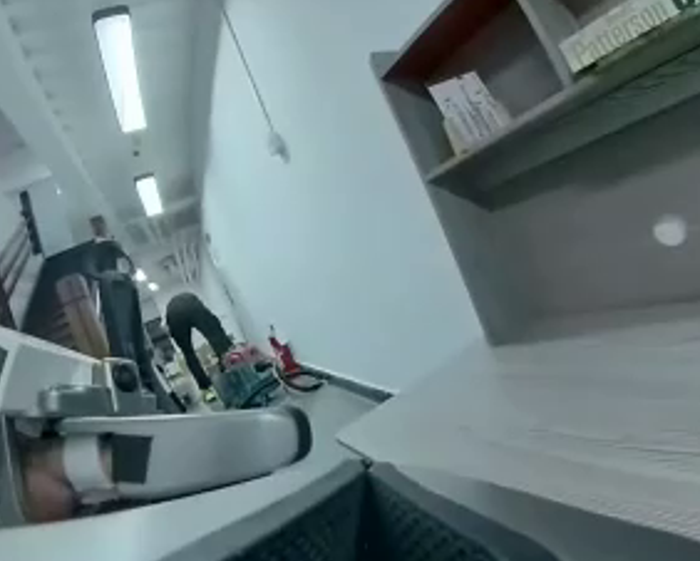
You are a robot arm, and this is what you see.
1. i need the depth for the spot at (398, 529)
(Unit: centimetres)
9.2 centimetres
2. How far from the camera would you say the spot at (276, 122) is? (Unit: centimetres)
159.2 centimetres
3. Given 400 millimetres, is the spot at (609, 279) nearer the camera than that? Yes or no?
no
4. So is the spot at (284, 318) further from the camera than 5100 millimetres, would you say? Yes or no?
no
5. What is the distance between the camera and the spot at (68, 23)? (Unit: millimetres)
1612 millimetres
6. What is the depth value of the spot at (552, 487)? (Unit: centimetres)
27.4 centimetres
